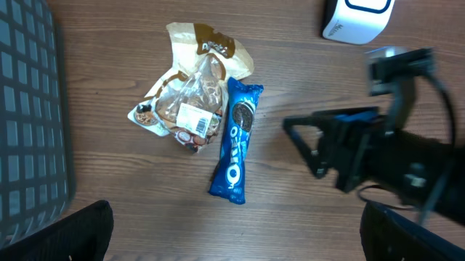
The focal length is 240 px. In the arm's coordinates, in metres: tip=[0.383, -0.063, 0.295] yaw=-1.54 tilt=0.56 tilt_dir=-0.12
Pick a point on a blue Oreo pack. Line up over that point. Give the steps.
Blue Oreo pack: at (228, 184)
Spot straight below the gripper: (216, 167)
Error right in the picture ≈ 0.018 m
Error up in the picture ≈ -0.023 m
Picture right, in the arm's axes = (cos(yaw), sin(yaw)) = (cos(-1.54), sin(-1.54)) = (0.031, -1.000)
Picture up, in the arm's axes = (-sin(yaw), cos(yaw)) = (1.000, 0.031)
Move = error right * picture right + error up * picture up = 0.018 * (0.031, -1.000) + (-0.023) * (1.000, 0.031) = (-0.022, -0.019) m
Target = tip + move = (0.383, -0.063) + (-0.022, -0.019) = (0.361, -0.082) m
Length of the move = sqrt((-0.022)^2 + (-0.019)^2) = 0.029 m
Lined up to begin with (within 0.02 m)? 0.029 >= 0.02, so no
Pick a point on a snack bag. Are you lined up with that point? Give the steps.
Snack bag: at (197, 42)
Spot straight below the gripper: (216, 167)
Error right in the picture ≈ -0.033 m
Error up in the picture ≈ 0.202 m
Picture right, in the arm's axes = (cos(yaw), sin(yaw)) = (cos(-1.54), sin(-1.54)) = (0.031, -1.000)
Picture up, in the arm's axes = (-sin(yaw), cos(yaw)) = (1.000, 0.031)
Move = error right * picture right + error up * picture up = -0.033 * (0.031, -1.000) + 0.202 * (1.000, 0.031) = (0.201, 0.039) m
Target = tip + move = (0.383, -0.063) + (0.201, 0.039) = (0.584, -0.024) m
Length of the move = sqrt(0.201^2 + 0.039^2) = 0.205 m
Lined up (within 0.02 m)? 0.205 >= 0.02, so no
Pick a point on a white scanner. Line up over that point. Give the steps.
White scanner: at (356, 21)
Spot straight below the gripper: (216, 167)
Error right in the picture ≈ 0.217 m
Error up in the picture ≈ 0.235 m
Picture right, in the arm's axes = (cos(yaw), sin(yaw)) = (cos(-1.54), sin(-1.54)) = (0.031, -1.000)
Picture up, in the arm's axes = (-sin(yaw), cos(yaw)) = (1.000, 0.031)
Move = error right * picture right + error up * picture up = 0.217 * (0.031, -1.000) + 0.235 * (1.000, 0.031) = (0.242, -0.210) m
Target = tip + move = (0.383, -0.063) + (0.242, -0.210) = (0.625, -0.273) m
Length of the move = sqrt(0.242^2 + (-0.210)^2) = 0.320 m
Lined up to begin with (within 0.02 m)? 0.320 >= 0.02, so no
